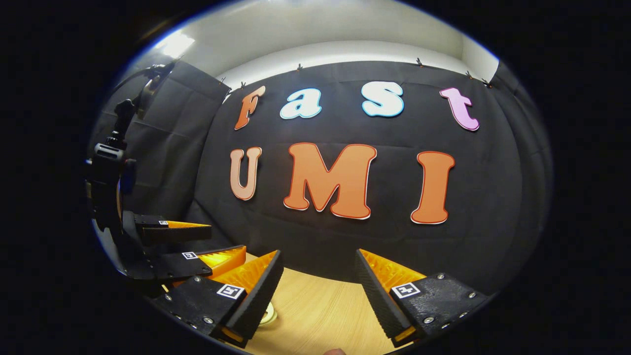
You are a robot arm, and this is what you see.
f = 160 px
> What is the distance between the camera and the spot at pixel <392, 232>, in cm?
Approximately 52.0 centimetres.
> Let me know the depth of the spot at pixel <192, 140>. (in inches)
Around 35.2 inches.
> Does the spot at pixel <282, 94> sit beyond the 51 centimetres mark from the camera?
Yes.
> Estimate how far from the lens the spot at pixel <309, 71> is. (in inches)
It's 28.9 inches away.
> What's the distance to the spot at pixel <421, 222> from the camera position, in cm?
Estimated at 48.1 centimetres.
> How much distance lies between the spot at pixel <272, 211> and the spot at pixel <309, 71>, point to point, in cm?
Roughly 92.8 centimetres.
